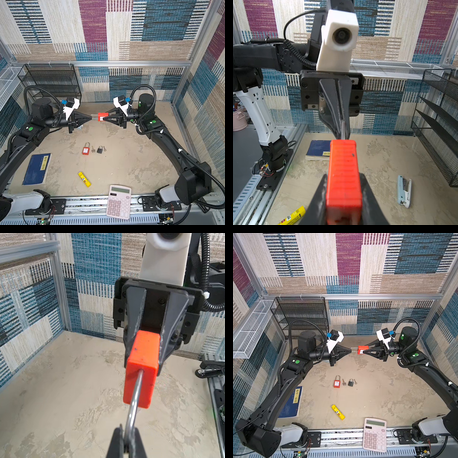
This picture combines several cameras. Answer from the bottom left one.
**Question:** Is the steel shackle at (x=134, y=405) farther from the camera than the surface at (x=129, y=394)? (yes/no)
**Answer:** no

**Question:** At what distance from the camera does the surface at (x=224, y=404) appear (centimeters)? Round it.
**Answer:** 48 cm

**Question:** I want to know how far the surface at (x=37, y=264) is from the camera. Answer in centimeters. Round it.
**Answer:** 69 cm

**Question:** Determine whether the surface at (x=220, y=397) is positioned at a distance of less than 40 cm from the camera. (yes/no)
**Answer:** no

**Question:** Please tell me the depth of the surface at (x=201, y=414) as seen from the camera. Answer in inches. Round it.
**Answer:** 21 in

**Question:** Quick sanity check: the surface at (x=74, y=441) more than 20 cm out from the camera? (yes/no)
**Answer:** yes

